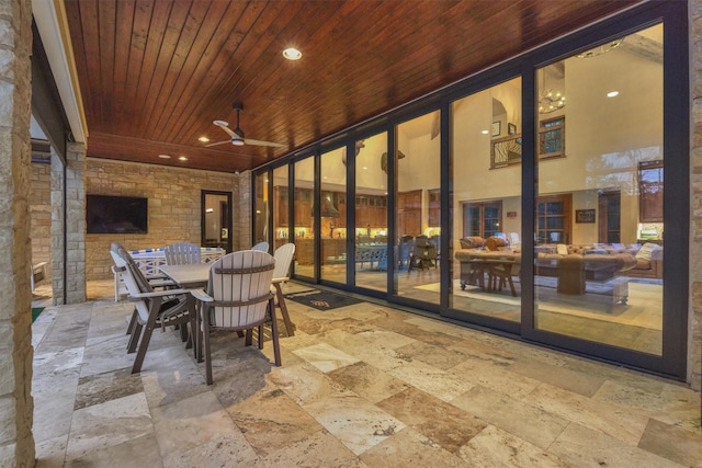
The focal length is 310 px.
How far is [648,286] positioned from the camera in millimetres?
2621

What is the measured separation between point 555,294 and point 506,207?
111 cm

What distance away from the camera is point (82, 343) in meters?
3.11

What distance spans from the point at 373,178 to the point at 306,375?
3.56 metres

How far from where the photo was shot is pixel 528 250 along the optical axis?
10.0 ft

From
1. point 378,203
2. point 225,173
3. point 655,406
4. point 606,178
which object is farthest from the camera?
point 225,173

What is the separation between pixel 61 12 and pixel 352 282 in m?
4.63

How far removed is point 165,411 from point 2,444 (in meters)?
0.81

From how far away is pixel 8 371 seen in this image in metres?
1.21

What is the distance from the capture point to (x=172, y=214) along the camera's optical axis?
792 centimetres

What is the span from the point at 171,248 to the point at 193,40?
288 centimetres

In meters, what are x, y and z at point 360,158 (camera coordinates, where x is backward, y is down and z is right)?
(-5.33, -1.32, 0.16)

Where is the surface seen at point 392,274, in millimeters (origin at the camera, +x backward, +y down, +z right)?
(-4684, 622, 630)

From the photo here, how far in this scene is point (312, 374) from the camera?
2424 mm

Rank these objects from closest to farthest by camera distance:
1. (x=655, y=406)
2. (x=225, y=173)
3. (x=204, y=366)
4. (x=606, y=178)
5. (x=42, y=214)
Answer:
(x=655, y=406) < (x=204, y=366) < (x=606, y=178) < (x=42, y=214) < (x=225, y=173)

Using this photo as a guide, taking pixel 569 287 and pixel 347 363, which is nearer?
pixel 347 363

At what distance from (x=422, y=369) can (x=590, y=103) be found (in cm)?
379

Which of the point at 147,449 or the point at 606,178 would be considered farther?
the point at 606,178

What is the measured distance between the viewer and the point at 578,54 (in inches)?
113

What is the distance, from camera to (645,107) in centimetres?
275

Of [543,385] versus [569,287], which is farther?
[569,287]

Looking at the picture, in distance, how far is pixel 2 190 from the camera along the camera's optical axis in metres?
1.20

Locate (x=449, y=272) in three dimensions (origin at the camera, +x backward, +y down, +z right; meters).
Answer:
(-3.86, 0.49, 1.24)
